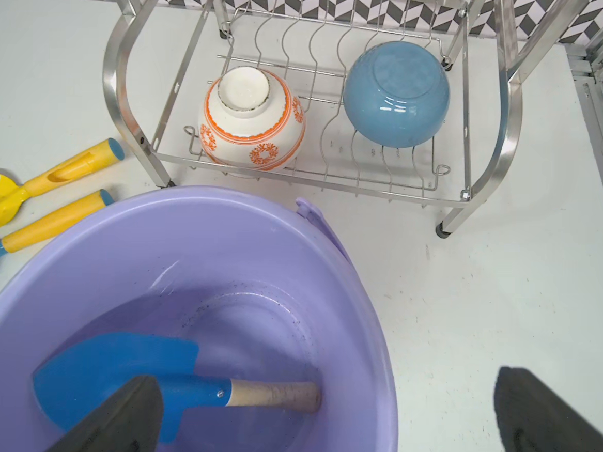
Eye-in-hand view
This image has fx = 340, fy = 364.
[request] To push the light blue spade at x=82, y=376 away from the gripper, which side of it should your hand go on, right or left, as seen from the camera? Format: JSON
[reply] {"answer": "right"}
[request] Which direction, right or left, do you sweep the light blue spade to get it farther from the gripper, as the camera sees it? Format: JSON
[reply] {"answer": "left"}
